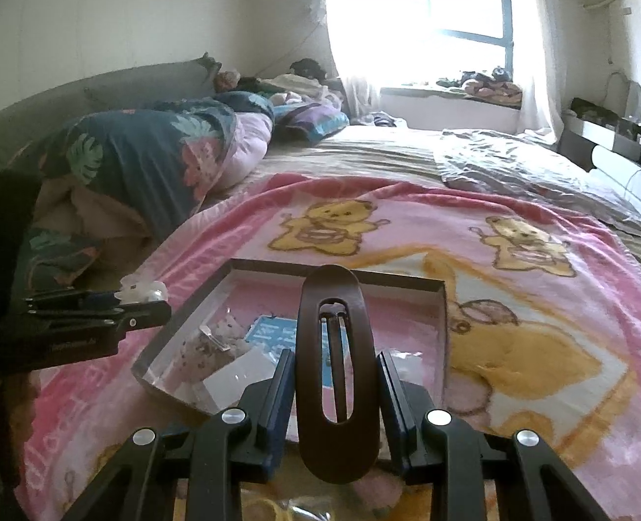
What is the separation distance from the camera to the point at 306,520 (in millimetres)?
157

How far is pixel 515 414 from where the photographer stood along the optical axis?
21.7 cm

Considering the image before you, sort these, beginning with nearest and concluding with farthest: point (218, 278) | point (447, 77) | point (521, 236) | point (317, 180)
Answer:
point (218, 278), point (521, 236), point (317, 180), point (447, 77)

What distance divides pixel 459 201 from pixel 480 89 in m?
2.34

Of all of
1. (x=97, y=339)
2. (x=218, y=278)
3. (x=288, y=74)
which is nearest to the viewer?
(x=97, y=339)

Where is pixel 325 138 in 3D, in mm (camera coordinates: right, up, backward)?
(17, 566, -1324)

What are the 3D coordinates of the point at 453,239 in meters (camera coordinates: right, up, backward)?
(0.231, 0.039, -0.489)

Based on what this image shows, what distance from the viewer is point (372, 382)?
10.7 centimetres

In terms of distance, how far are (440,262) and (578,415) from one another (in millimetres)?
301

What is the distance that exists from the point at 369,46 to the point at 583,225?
2.49 m

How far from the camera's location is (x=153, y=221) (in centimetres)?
50.4

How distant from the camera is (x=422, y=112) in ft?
7.89

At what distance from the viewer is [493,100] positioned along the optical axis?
210.2cm

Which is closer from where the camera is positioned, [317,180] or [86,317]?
[86,317]

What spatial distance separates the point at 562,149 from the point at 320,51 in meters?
2.30

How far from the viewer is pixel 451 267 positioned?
1.397ft

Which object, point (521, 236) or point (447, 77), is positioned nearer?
point (521, 236)

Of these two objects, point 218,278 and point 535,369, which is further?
point 218,278

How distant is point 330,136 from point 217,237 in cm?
100.2

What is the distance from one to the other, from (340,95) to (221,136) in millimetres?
2025

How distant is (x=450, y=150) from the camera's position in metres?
1.05

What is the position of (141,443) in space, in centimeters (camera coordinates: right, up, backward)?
(-4.7, -4.6, -5.7)

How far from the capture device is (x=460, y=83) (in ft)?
7.36
